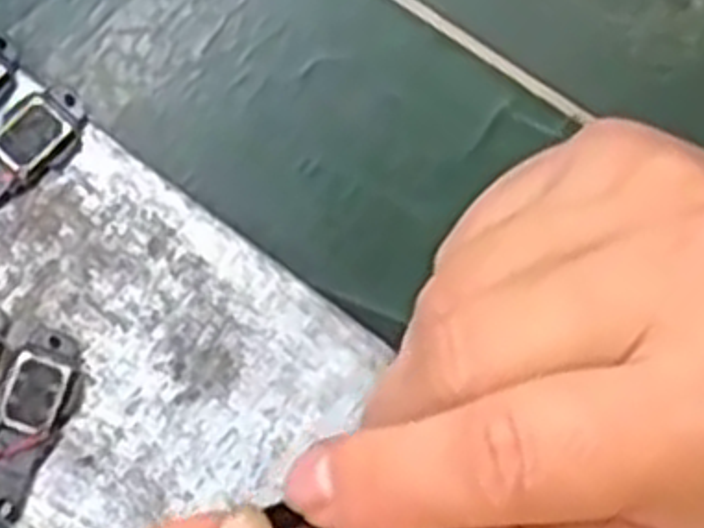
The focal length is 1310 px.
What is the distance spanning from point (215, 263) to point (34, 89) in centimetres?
5.8

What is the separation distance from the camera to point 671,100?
310 millimetres

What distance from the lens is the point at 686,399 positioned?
0.198 meters

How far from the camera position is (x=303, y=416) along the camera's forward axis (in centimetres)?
27.6

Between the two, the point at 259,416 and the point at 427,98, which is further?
the point at 427,98

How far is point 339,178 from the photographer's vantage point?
298 mm

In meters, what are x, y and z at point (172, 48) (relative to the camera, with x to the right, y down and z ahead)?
(-0.042, -0.050, 0.302)

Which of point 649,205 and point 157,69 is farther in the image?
point 157,69

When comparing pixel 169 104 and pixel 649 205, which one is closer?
pixel 649 205

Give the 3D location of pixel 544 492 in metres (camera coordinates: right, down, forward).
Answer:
(0.028, 0.034, 0.198)

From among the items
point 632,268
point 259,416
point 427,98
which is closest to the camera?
point 632,268

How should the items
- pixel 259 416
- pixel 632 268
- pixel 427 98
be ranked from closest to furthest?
pixel 632 268 < pixel 259 416 < pixel 427 98

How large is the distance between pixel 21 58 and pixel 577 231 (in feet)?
0.470

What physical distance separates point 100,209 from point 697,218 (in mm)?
131

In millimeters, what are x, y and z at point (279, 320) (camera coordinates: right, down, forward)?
(-16, 12, 280)

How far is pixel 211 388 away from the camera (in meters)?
0.276

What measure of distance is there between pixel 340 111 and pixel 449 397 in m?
0.106

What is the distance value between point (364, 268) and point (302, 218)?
0.060ft

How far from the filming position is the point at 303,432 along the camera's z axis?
27.5 centimetres

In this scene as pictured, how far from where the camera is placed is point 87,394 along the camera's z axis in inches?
10.75

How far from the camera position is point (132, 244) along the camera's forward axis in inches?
11.11

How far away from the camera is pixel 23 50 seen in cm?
29.9

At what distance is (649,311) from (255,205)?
11.4 cm
